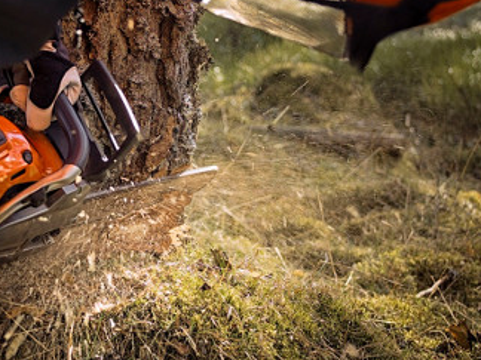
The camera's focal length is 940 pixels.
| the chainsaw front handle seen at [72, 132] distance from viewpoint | 1.26 m |
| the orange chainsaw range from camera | 1.20 m |
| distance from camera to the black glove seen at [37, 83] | 1.22 m |
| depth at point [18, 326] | 1.25 m |
